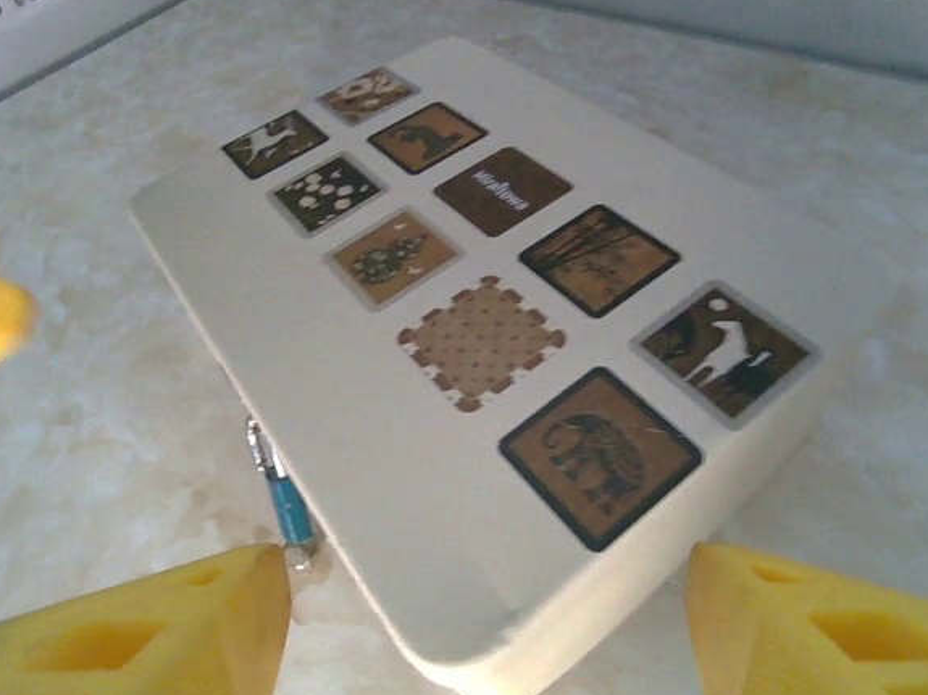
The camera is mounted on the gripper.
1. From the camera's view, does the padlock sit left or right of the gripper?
left
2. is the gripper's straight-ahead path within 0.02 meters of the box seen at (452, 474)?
no
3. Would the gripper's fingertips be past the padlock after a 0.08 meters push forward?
no
